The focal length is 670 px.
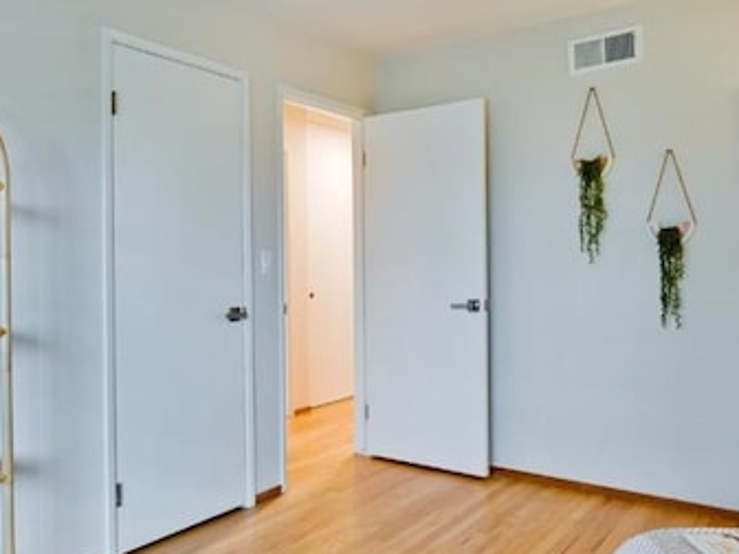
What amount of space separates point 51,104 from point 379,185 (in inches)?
78.6

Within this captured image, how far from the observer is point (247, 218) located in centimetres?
319

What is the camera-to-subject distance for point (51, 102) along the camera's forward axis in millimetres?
2358

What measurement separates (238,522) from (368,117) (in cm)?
234

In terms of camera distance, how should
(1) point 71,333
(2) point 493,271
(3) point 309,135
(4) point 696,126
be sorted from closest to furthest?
(1) point 71,333 → (4) point 696,126 → (2) point 493,271 → (3) point 309,135

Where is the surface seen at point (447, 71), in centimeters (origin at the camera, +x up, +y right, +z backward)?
(119, 45, -387)

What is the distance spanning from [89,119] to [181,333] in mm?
962

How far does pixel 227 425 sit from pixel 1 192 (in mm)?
1566

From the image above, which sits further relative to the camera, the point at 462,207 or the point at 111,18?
the point at 462,207

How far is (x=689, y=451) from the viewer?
3.20 metres

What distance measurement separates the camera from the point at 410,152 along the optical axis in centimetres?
383

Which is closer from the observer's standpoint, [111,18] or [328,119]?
[111,18]

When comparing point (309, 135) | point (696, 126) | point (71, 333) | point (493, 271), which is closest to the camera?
point (71, 333)

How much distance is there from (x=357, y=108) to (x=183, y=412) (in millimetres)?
2053

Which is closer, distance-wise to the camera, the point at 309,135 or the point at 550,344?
the point at 550,344

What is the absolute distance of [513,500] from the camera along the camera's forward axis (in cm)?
335

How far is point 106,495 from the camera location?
2.57m

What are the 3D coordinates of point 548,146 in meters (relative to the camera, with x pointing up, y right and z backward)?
(0.69, 0.93, -3.54)

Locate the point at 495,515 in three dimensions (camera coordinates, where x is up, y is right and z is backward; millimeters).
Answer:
(-1096, 576, -3154)

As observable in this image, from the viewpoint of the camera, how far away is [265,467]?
3.33 meters

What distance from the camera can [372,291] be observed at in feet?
13.1

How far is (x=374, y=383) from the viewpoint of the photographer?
3990 millimetres

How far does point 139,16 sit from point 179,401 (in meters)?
1.62
